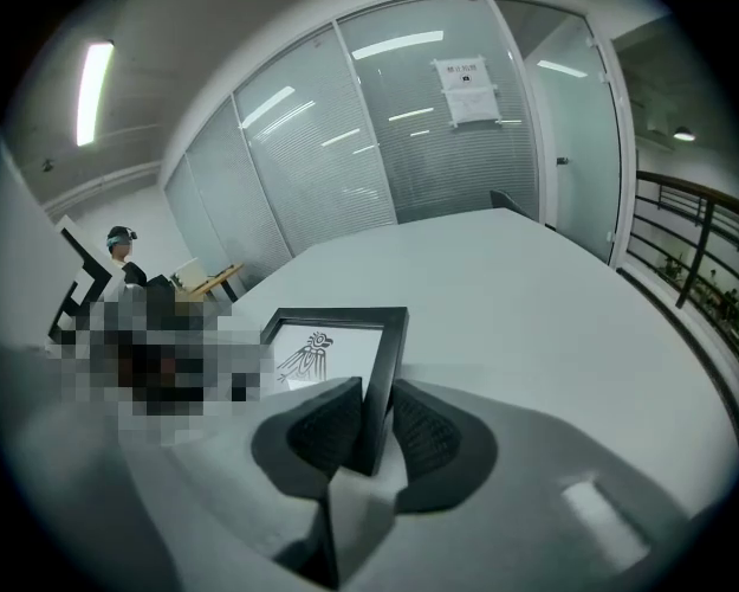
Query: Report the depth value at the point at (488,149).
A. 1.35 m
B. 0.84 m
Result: B.
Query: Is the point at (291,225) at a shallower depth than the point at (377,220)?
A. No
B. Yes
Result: A.
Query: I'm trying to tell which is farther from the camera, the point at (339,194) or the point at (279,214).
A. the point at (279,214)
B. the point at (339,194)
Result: A.
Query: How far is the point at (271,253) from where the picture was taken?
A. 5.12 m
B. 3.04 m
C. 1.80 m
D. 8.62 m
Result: C.
